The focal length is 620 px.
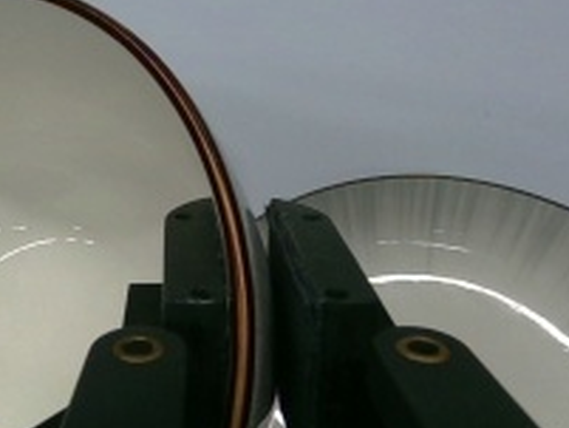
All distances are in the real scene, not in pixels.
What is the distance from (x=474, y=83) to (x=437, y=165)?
45 millimetres

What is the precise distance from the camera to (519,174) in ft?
0.808

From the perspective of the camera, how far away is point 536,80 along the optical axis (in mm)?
269

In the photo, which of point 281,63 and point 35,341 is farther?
point 281,63

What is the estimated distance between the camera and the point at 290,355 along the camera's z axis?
0.271ft

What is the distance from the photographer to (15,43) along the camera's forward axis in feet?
0.419

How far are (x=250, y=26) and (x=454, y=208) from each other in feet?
0.449

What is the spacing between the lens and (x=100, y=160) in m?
0.147

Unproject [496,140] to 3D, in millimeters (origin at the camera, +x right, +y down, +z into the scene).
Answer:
(81, -29, 255)

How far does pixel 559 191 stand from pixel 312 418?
0.194m

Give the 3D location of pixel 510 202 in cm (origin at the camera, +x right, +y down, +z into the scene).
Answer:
(7.1, -0.4, 21.0)

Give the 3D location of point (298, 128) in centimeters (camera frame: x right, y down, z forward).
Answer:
(0.5, -3.5, 26.1)

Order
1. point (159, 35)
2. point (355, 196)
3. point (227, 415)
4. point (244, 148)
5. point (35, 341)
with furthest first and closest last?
point (159, 35)
point (244, 148)
point (355, 196)
point (35, 341)
point (227, 415)

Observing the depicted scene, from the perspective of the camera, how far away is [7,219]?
15.8 cm

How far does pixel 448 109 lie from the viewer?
0.862 ft

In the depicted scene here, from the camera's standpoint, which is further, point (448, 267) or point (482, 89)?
point (482, 89)

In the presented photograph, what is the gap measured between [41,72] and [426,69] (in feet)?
0.601

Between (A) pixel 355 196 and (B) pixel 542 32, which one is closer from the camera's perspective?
(A) pixel 355 196

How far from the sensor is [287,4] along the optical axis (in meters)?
0.298

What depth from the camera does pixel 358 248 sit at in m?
0.215

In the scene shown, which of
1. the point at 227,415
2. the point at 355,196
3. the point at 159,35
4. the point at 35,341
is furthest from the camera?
the point at 159,35

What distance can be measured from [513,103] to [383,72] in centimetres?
5.3

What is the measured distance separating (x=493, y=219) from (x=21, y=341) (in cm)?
15.1
